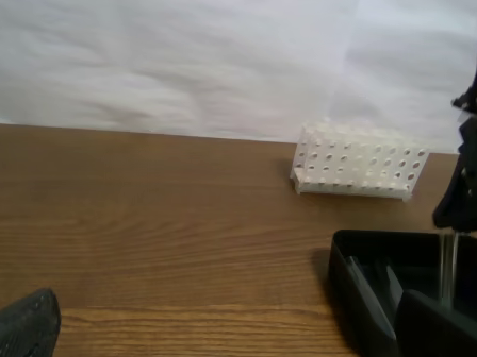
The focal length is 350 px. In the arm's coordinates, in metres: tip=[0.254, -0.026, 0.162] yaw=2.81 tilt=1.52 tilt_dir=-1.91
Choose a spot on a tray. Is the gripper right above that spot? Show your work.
Tray: pixel (359, 289)
Going straight down, the gripper lands: below the image
Error right in the image ≈ 0.129 m
Error up in the image ≈ 0.151 m
Image right, in the arm's axes = (cos(yaw), sin(yaw)) = (cos(2.81), sin(2.81)) = (-0.946, 0.326)
Image up, in the arm's axes = (-sin(yaw), cos(yaw)) = (-0.326, -0.946)
Move = error right × image right + error up × image up = 0.129 × (-0.946, 0.326) + 0.151 × (-0.326, -0.946) = (-0.171, -0.101) m
New position = tip + move = (0.254, -0.026) + (-0.171, -0.101) = (0.083, -0.127) m
Length of the move = √((-0.171)² + (-0.101)²) = 0.199 m
Lined up (within 0.02 m)? 0.199 ≥ 0.02, so no
